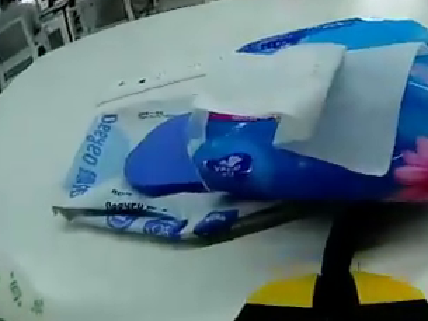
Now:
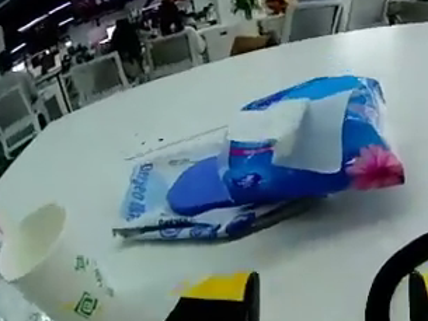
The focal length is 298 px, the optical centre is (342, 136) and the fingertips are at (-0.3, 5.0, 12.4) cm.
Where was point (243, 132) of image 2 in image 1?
[234, 86]
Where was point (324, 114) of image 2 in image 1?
[372, 74]
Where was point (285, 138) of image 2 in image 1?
[302, 104]
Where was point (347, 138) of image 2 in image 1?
[403, 119]
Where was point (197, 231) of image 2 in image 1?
[153, 227]
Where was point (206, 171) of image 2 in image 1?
[177, 137]
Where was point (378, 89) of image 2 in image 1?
out of view
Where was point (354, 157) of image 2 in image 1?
[405, 151]
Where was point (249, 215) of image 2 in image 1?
[229, 213]
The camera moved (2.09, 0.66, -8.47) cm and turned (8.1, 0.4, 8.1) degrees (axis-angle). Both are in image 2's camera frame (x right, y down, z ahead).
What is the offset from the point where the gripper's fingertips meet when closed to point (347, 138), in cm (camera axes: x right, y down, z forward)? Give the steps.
In image 1: (403, 119)
Lens distortion: small
Corrected for the turn = (403, 119) rotated by (-8.1, -0.4, -8.1) degrees = (401, 153)
Parallax in x = 401 - 347 = 54 px
Pixels from centre = 401 - 342 = 59 px
Depth = (focal length × move right - pixels from centre × move ahead) / parallax = (298 × 2.09 - 59 × (-8.47)) / 54 = (622.82 - (-499.73)) / 54 = 1122.55 / 54 = 20.8 cm
Right of the camera = (x - centre x) × depth / focal length = (347 - 342) × 20.8 / 298 = 0.3 cm
Down from the camera = (y - centre y) × depth / focal length = (138 - 136) × 20.8 / 298 = 0.1 cm
Offset = (right, down, depth) - fingertips = (0.3, 0.1, 20.8) - (-0.3, 5.0, 12.4) = (0.6, -4.9, 8.4) cm
Would closing now pinch that exact spot? no
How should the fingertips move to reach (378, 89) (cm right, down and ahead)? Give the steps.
In image 1: out of view, so can't triangulate
Depth ≈ 26.6 cm
Right of the camera = (x - centre x) × depth / focal length = (378 - 342) × 26.6 / 298 = 3.2 cm
Down from the camera = (y - centre y) × depth / focal length = (89 - 136) × 26.6 / 298 = -4.2 cm
Offset = (right, down, depth) - fingertips = (3.2, -4.2, 26.6) - (-0.3, 5.0, 12.4) = (3.5, -9.2, 14.2) cm
Would closing now pinch that exact spot? no
